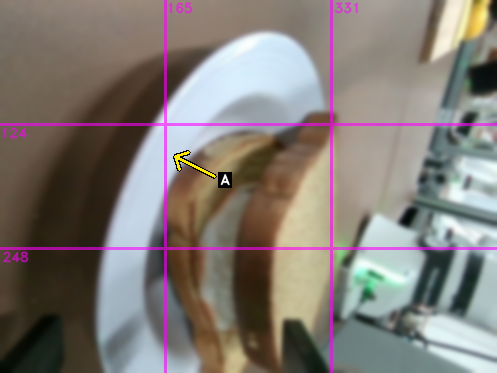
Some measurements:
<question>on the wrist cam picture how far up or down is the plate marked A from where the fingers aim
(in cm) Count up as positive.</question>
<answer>+8</answer>
